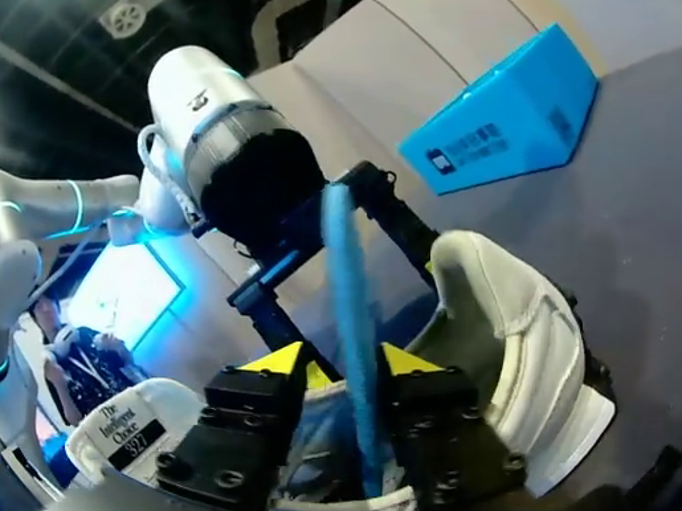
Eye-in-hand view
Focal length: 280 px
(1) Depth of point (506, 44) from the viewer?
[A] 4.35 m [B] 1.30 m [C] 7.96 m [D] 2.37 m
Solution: [B]
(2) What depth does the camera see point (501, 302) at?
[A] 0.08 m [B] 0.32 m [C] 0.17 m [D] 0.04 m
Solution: [A]
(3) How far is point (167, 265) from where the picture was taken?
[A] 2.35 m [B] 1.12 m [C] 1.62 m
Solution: [C]
